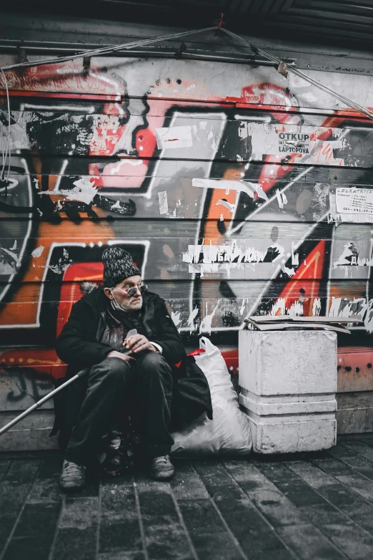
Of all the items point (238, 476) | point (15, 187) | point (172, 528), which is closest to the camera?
point (172, 528)

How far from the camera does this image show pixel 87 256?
3.16 m

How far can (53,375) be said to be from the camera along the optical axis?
3.08m

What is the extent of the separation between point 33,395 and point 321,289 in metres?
2.41

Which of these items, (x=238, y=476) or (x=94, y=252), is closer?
(x=238, y=476)

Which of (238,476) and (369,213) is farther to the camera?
(369,213)

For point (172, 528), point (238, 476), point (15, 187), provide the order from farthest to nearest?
point (15, 187)
point (238, 476)
point (172, 528)

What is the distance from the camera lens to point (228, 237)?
11.1 feet

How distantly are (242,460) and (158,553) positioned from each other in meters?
1.19

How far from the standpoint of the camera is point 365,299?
3609 mm

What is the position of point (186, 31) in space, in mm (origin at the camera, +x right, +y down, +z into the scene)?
(-3, -1927, 3270)

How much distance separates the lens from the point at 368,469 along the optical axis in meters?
2.63

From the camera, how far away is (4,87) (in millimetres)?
3043

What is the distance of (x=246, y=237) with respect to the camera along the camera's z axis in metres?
3.41

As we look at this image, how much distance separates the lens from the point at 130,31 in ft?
10.5

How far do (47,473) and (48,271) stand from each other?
1.36 meters

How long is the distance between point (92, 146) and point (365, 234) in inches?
93.5

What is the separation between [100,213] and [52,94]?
3.08 feet

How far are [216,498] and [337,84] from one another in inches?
130

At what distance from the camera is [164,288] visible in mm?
3287

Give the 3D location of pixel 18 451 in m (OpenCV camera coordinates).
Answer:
(-1.20, 1.22, 3.01)

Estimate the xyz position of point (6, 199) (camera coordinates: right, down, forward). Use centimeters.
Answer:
(-132, -59, 309)
